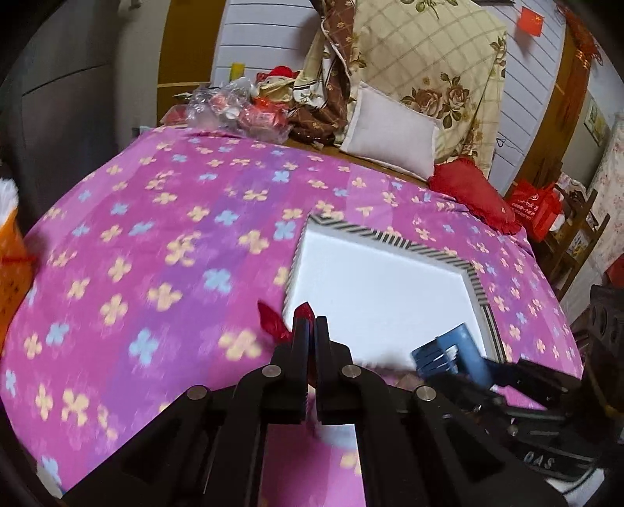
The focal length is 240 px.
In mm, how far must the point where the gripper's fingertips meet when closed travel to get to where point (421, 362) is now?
107

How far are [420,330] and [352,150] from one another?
0.742 m

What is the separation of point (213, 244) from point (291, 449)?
0.279m

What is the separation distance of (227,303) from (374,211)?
342mm

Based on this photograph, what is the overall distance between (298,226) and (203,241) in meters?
0.157

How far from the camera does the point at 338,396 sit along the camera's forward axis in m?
0.071

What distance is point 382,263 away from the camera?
1.237 ft

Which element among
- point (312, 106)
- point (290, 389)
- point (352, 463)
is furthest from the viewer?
point (312, 106)

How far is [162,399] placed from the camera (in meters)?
0.171

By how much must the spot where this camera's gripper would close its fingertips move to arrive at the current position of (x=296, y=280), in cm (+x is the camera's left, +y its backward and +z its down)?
(2.0, -18.2, -1.0)

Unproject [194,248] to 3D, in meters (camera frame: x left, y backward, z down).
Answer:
(0.168, -0.311, -0.019)

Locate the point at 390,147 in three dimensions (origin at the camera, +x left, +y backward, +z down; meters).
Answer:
(-0.305, -0.821, -0.446)

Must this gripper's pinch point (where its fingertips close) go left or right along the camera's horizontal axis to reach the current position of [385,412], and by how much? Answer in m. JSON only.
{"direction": "right", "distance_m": 0.022}

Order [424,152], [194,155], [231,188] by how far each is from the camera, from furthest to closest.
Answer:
[424,152], [194,155], [231,188]

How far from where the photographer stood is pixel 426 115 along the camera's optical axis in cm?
86.9

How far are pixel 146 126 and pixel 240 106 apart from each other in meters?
0.841

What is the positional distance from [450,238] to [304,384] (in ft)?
1.838

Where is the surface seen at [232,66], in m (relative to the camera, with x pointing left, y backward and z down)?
(0.362, -0.773, -0.888)

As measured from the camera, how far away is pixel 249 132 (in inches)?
28.50

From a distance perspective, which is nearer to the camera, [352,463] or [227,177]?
[352,463]

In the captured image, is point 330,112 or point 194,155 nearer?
point 194,155

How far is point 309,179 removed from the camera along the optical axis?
53.1cm

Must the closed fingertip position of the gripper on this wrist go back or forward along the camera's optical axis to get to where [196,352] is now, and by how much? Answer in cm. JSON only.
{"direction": "forward", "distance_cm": 8.6}

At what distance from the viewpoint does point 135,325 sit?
212 millimetres

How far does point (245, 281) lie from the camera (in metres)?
0.296

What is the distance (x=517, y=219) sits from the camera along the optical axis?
2.302 feet

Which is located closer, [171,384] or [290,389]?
[290,389]
